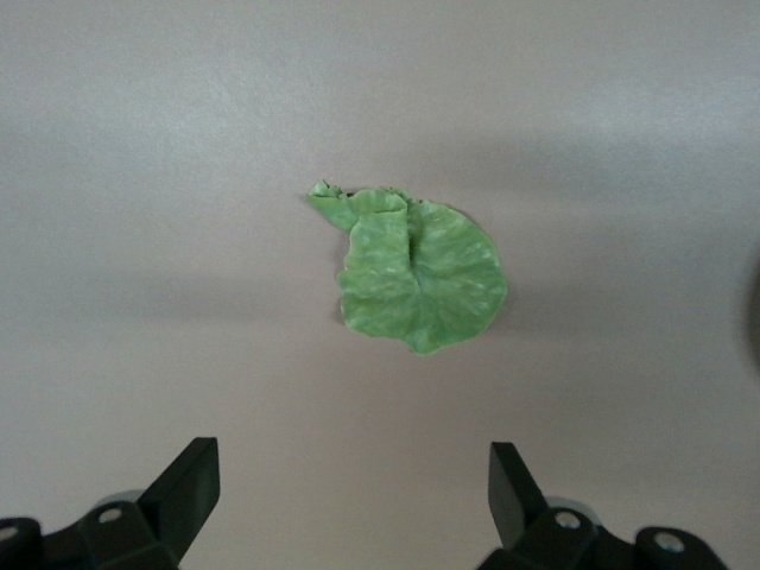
In its own camera frame, must the tool tip rise or drop to point straight at the leaf? up
Along the approach axis only, how far from the fingertips to the leaf, in millimetres? No need to be exact. 151
L/R offset to the leaf from the tips, in millimetres? No need to be exact. 37 right
